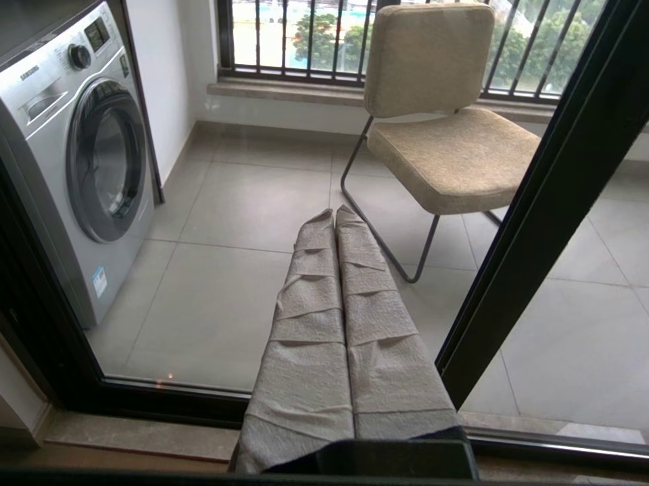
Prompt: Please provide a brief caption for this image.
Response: Gripper facing a balcony with washer and chair

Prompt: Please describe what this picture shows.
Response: A gripper with two fabric-wrapped fingers points through a dark-framed glass doorway towards a grey-tiled area containing a front-loading washing machine on the left and a beige chair beside a railed window.

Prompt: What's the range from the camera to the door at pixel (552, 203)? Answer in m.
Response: 0.62 m

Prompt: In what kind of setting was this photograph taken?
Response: A tiled balcony or laundry area

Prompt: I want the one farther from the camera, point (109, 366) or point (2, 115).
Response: Point (109, 366)

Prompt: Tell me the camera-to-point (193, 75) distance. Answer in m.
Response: 1.98 m

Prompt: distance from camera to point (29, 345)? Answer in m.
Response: 0.96 m

